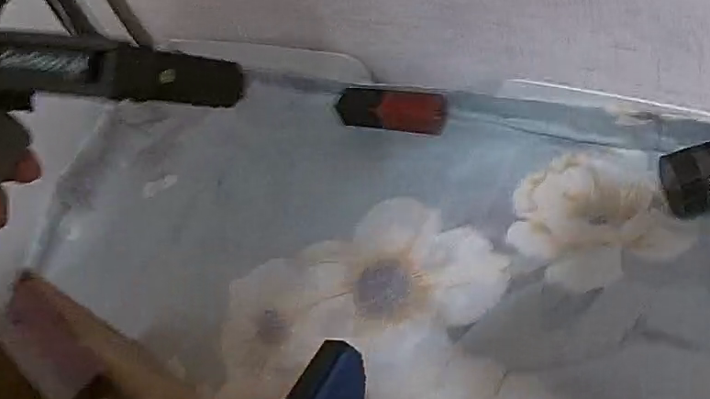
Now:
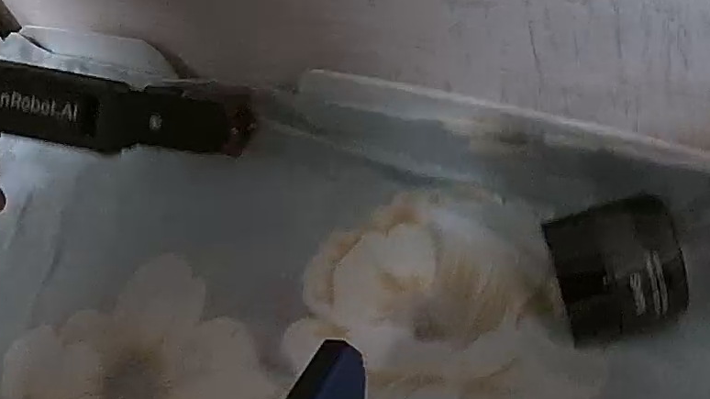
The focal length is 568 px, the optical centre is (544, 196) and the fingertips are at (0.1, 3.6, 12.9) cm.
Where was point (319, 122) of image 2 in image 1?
[510, 111]
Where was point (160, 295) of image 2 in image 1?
[396, 223]
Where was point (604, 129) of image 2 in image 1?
[690, 109]
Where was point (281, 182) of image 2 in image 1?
[480, 148]
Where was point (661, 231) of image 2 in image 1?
out of view
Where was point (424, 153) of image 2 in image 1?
[586, 127]
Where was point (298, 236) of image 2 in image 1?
[503, 178]
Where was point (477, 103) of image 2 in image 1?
[618, 97]
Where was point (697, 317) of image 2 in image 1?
out of view
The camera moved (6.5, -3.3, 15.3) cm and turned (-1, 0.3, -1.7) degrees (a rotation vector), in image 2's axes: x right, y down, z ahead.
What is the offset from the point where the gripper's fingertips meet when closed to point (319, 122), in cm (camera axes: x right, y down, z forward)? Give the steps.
In image 1: (510, 111)
Lens distortion: noticeable, but triangulation still works here
Without the rotation = (510, 111) rotated by (1, -0.3, 1.7) degrees = (510, 100)
Shift in x = 510 - 319 = 191 px
Pixels from centre = 510 - 544 = -34 px
Depth = (focal length * move right - pixels from centre * move ahead) / shift = (568 * 6.5 - (-34) * 15.3) / 191 = (3692 - (-520.2)) / 191 = 4212.2 / 191 = 22.1 cm
Right of the camera: about -9.3 cm
Down from the camera: about -3.1 cm
Offset = (right, down, depth) - fingertips = (-9.3, -3.1, 22.1) - (0.1, 3.6, 12.9) = (-9.4, -6.7, 9.2) cm
Would closing now pinch that exact spot? no
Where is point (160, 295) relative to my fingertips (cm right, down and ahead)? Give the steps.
In image 1: (396, 223)
Lens distortion: too large to triangulate
Depth by eye: about 19.2 cm
Right of the camera: about -15.9 cm
Down from the camera: about 4.1 cm
Offset = (right, down, depth) - fingertips = (-15.9, 4.1, 19.2) - (0.1, 3.6, 12.9) = (-16.0, 0.5, 6.3) cm
Would closing now pinch that exact spot? no
